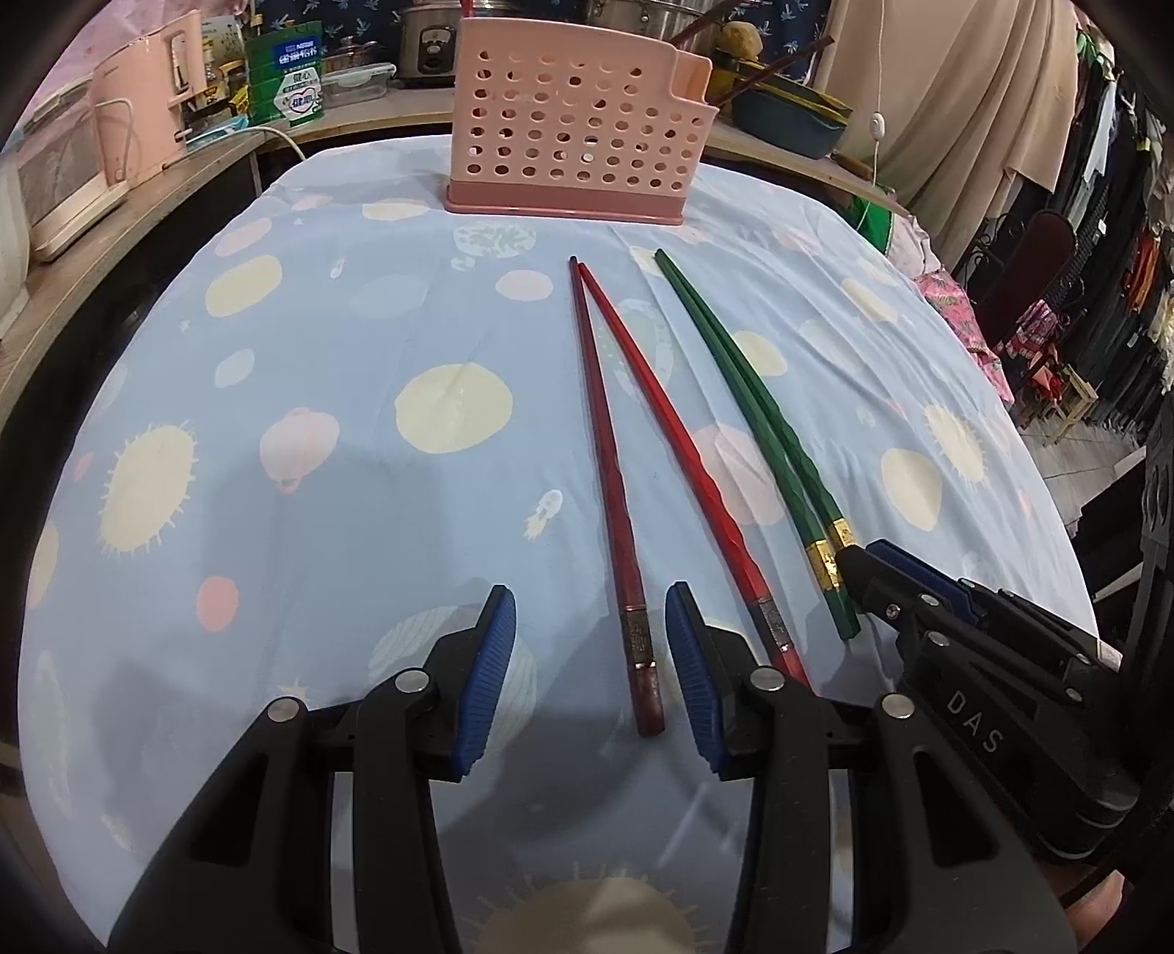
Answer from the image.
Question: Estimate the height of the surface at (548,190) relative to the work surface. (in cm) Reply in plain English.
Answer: The surface at (548,190) is 1.5 centimetres above the work surface.

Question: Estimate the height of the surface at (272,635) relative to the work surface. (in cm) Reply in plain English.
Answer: Relative to the work surface, the height of the surface at (272,635) is 0.0 centimetres.

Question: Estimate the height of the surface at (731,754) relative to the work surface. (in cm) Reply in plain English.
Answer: The surface at (731,754) is 5.7 centimetres above the work surface.

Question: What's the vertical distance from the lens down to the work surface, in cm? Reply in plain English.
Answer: The camera is 13.1 centimetres above the work surface.

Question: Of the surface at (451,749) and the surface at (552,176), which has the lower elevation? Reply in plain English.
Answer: Of the surface at (451,749) and the surface at (552,176), the surface at (552,176) is lower.

